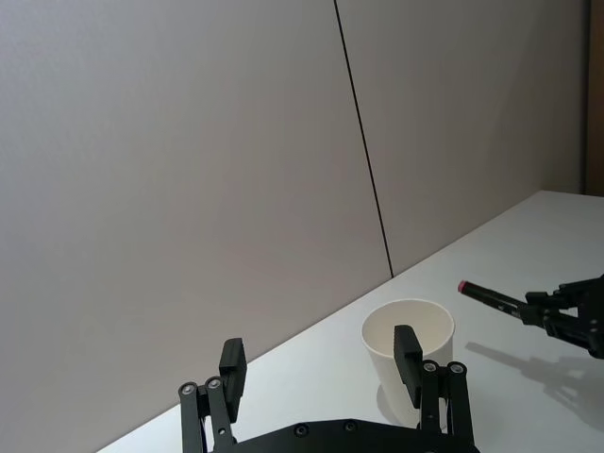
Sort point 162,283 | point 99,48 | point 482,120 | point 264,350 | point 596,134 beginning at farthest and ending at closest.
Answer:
point 596,134 > point 482,120 > point 264,350 > point 162,283 > point 99,48

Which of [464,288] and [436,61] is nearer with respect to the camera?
[464,288]

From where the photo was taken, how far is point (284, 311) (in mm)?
583

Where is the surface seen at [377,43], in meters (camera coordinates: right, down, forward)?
(0.115, -0.280, 0.560)

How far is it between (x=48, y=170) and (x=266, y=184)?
257mm

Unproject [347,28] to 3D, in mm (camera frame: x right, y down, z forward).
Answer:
(67, -287, 530)

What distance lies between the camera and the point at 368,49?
1.821ft

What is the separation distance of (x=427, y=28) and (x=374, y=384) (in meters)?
0.550

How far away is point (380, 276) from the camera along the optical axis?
0.662 meters

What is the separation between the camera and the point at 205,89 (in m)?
0.453

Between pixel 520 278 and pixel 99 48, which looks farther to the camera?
pixel 520 278

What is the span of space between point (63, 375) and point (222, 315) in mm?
203

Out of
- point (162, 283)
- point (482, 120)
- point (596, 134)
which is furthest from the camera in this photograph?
point (596, 134)

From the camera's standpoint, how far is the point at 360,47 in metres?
0.547

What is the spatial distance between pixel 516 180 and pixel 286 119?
0.569 m

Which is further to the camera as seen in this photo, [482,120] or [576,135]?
[576,135]

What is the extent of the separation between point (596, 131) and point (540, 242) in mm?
391

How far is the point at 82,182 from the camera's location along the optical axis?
0.411 m

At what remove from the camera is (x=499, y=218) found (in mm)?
772

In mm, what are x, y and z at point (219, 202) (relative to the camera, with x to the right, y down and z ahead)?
(-109, -34, 497)

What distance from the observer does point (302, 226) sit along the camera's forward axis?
22.38 inches

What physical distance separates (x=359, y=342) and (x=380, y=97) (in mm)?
377

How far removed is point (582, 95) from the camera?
0.849 meters
